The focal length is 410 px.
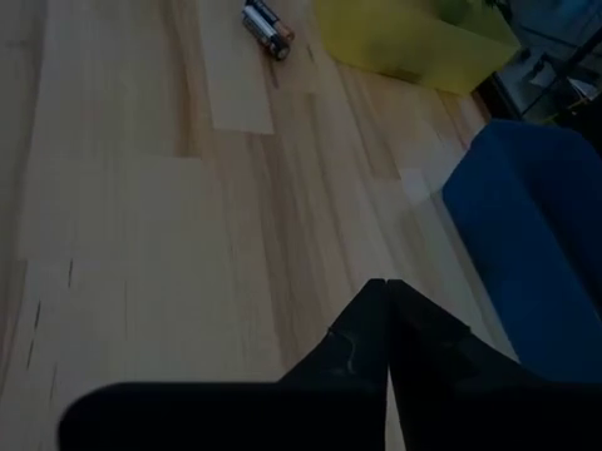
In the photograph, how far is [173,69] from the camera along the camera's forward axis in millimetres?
280

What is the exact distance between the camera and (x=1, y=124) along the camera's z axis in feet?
0.713

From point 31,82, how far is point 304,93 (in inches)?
6.72

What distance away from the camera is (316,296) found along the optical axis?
226 millimetres

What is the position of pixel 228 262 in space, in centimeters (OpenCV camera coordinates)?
(-3.7, 2.0, 21.9)

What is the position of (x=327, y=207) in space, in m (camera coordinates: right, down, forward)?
(0.018, -0.012, 0.263)

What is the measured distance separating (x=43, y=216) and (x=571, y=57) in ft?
11.365

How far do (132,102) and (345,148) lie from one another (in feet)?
0.466

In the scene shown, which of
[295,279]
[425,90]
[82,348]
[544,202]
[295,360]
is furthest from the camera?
[425,90]

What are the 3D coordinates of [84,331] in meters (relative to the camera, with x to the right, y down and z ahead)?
(-0.090, 0.045, 0.179)

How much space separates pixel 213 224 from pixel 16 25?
168mm

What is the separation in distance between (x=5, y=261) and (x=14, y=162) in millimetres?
53

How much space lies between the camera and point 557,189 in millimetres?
330

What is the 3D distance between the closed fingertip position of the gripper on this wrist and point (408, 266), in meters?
0.161

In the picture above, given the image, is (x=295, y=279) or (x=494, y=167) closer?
(x=295, y=279)

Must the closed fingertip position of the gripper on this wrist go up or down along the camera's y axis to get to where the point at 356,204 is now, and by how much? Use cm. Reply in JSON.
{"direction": "up", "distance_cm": 3.3}

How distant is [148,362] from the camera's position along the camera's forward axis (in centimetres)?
18.1

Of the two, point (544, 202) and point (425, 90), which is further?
point (425, 90)

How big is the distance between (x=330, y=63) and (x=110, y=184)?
21.6cm

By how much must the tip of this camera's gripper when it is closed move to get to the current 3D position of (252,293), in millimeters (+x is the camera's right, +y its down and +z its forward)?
(-47, 16, 106)

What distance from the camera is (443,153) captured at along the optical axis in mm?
341

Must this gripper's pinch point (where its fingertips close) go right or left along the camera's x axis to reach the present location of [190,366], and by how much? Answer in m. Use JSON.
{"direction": "left", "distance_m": 0.071}

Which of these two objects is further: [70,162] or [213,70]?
[213,70]

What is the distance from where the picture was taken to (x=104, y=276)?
0.637 feet

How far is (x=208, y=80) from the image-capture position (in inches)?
11.25

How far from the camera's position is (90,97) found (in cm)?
24.5

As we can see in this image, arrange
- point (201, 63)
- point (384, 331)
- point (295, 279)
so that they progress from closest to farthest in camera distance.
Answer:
point (384, 331) < point (295, 279) < point (201, 63)
